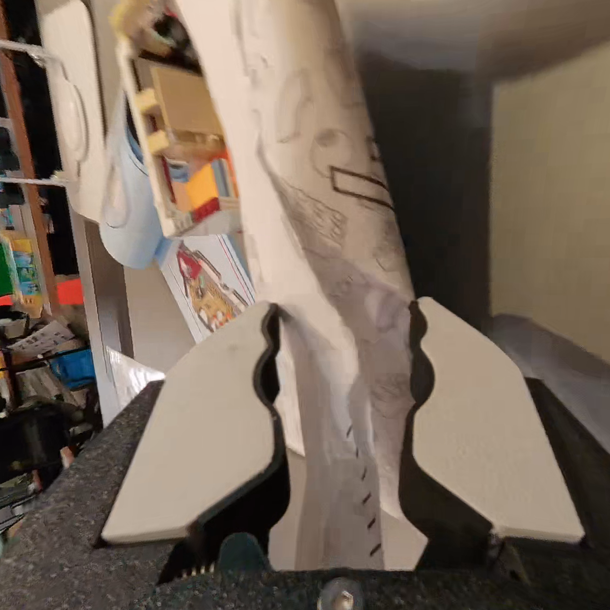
Input: From the camera's point of view, how much farther is the spot at pixel (98, 206) than the spot at pixel (117, 544)? Reply in plain English.
Output: The spot at pixel (98, 206) sits 47.6 cm further back.
Input: From the camera's point of view, how much farther is the spot at pixel (22, 411) than the spot at pixel (518, 474)? Reply in plain English.
Output: The spot at pixel (22, 411) sits 359.9 cm further back.
Input: From the camera's point of view, how much farther is the spot at pixel (504, 334) than the spot at pixel (106, 466)? Reply in plain English.
Output: The spot at pixel (504, 334) sits 10.1 cm further back.
Input: At what distance from the camera does the spot at pixel (405, 372) appear? Reply in plain English.
Output: It's 13.3 cm away.
